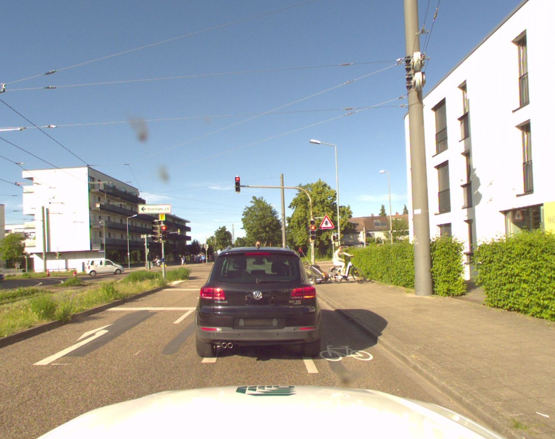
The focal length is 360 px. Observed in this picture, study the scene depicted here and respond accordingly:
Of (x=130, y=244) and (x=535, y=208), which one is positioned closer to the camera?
(x=535, y=208)

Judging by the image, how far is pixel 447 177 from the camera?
1745 cm

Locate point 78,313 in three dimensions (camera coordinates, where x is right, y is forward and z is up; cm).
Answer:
(-499, 852, -231)

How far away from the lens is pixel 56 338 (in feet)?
20.6

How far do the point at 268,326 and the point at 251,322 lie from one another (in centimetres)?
24

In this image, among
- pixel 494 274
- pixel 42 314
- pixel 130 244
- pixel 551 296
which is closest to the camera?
pixel 551 296

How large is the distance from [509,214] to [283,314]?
12.2 m

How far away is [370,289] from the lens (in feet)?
43.1

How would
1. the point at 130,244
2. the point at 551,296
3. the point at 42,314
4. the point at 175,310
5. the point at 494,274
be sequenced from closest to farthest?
the point at 551,296, the point at 42,314, the point at 494,274, the point at 175,310, the point at 130,244

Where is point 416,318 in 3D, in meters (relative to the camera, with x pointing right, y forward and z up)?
(2.81, 7.27, -1.99)

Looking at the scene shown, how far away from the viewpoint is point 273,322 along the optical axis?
4.67m

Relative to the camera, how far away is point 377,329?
6550 mm

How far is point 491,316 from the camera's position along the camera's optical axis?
7148 millimetres

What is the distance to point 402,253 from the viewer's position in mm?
13175

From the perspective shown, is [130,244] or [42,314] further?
[130,244]

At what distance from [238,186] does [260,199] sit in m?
51.0

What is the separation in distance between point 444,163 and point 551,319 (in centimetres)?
1201

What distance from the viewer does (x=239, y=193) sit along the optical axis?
19.9 m

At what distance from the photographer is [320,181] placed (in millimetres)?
52123

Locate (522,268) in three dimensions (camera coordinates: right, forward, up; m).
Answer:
(4.86, 7.33, -0.97)

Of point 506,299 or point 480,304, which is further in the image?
point 480,304

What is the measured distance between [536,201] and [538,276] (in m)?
5.88

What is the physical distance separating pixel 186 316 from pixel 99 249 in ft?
176
